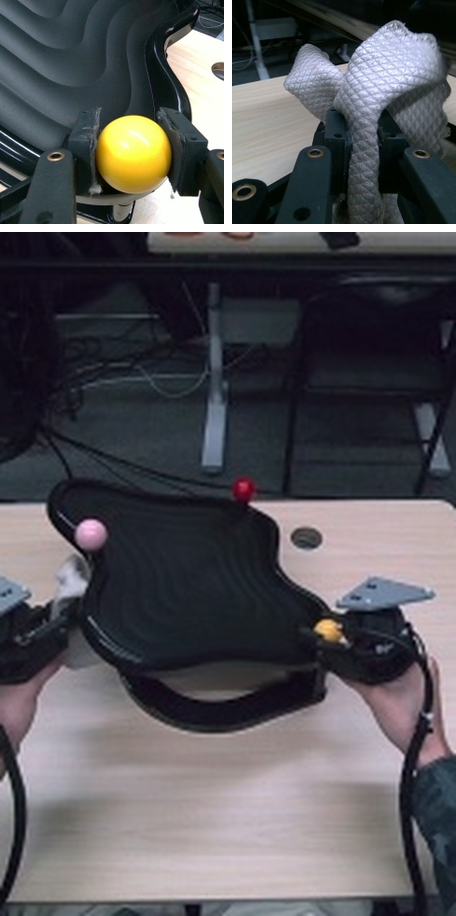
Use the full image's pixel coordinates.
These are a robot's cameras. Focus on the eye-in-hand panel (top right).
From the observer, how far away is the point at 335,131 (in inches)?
3.28

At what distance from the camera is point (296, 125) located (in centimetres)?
33.5

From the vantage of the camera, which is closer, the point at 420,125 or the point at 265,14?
the point at 420,125

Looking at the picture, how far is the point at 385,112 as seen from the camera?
99 mm

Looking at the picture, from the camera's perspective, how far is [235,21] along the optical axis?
1.590 meters

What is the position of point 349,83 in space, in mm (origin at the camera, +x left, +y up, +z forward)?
(-3, 13, 92)

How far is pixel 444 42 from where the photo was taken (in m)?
0.101

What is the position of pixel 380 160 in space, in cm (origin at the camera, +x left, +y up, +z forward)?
(-1.5, -2.0, 8.2)

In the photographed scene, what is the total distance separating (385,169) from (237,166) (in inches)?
9.87

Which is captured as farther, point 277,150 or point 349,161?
point 277,150

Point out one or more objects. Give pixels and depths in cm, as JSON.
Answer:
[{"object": "white quilted cloth", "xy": [374, 93], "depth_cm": 8.8}]

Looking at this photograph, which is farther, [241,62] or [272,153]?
[241,62]

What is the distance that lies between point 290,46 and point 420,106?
2122 millimetres

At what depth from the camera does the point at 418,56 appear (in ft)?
0.315

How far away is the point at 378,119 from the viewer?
90 mm

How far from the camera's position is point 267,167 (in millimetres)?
270

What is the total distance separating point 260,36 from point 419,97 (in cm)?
165.7

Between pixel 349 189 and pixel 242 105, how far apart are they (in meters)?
0.341
